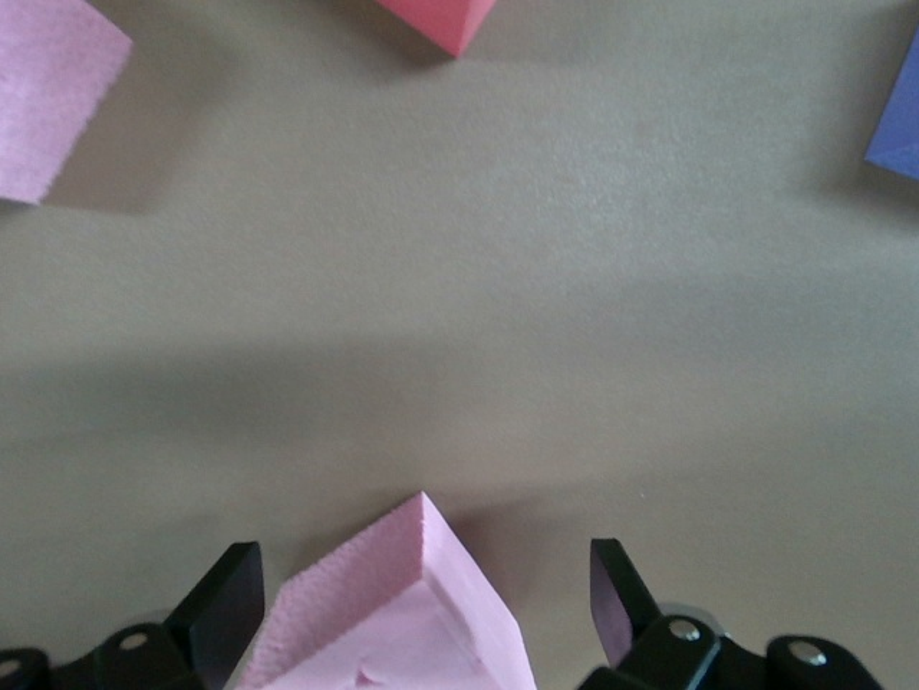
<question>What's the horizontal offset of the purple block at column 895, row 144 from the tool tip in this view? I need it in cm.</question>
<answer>The lateral shift required before the jaws line up with the purple block at column 895, row 144 is 15.3 centimeters right.</answer>
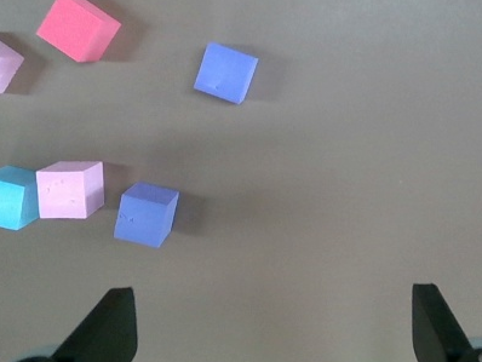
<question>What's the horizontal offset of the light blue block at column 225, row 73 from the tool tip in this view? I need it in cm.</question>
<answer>The lateral shift required before the jaws line up with the light blue block at column 225, row 73 is 8.2 centimeters left.</answer>
